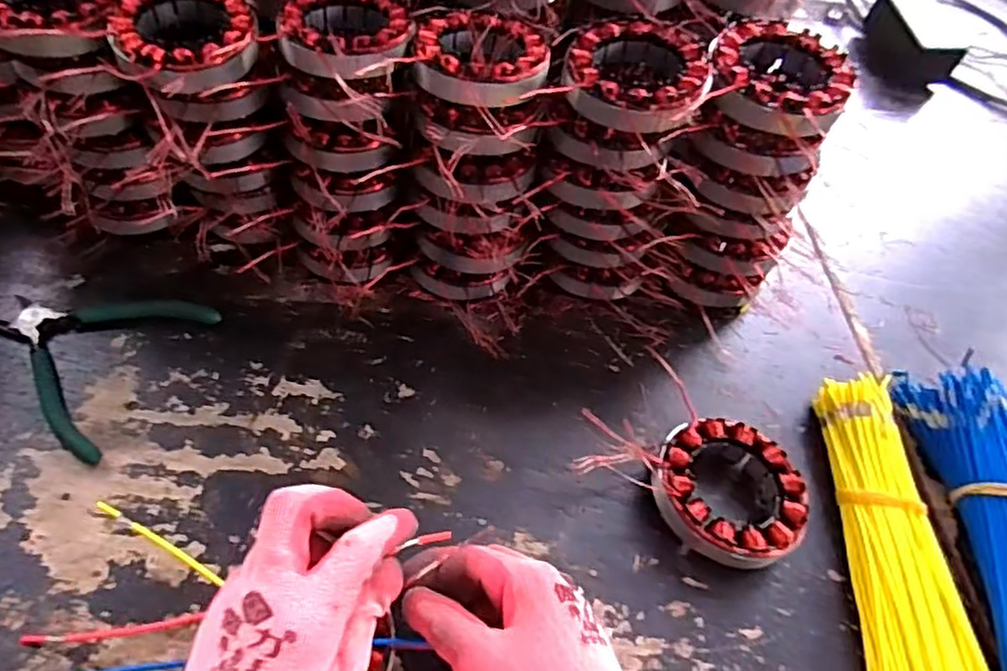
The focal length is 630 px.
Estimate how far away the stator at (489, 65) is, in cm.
41.2
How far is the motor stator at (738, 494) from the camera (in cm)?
40.2
